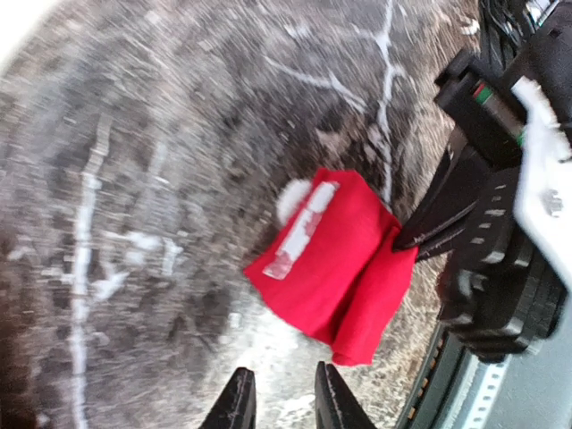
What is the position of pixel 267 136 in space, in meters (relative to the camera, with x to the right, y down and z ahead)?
(-0.006, -0.043, 0.164)

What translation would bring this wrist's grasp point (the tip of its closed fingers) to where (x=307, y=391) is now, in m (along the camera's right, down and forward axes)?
(0.015, 0.050, 0.067)

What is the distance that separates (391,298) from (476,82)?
112mm

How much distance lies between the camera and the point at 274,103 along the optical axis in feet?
0.55

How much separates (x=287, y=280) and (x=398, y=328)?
87mm

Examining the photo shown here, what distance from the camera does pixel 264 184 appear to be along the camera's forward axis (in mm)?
161

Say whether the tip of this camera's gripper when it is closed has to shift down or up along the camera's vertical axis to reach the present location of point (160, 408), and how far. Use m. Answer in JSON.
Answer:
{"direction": "down", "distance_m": 0.050}

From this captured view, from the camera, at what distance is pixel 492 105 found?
3.35 inches

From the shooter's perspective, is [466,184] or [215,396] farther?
[215,396]

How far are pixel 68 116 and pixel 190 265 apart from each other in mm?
105

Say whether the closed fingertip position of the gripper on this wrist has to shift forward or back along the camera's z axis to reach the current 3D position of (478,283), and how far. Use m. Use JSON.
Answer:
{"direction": "back", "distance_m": 0.036}

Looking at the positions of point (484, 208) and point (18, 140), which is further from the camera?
point (18, 140)

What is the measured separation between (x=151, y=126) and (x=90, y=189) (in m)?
0.04

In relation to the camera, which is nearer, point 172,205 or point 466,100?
point 466,100

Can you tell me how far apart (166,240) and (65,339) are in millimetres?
77

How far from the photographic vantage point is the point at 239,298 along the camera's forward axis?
152 mm

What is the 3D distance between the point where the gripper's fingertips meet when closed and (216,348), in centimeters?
6.6

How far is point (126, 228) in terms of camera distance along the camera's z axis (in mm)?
138

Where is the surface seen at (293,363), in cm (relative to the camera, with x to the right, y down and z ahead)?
(0.8, 8.1, 15.6)

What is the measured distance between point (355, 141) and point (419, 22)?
0.15 metres

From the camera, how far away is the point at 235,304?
5.92 inches

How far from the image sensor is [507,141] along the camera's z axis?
0.09 m

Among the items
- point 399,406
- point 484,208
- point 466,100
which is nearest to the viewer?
point 484,208

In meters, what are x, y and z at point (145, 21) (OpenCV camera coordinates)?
(-0.081, -0.117, 0.148)

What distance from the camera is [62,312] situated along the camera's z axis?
123 mm

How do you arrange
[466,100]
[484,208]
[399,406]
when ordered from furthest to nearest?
[399,406], [466,100], [484,208]

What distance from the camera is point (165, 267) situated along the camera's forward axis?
0.14 meters
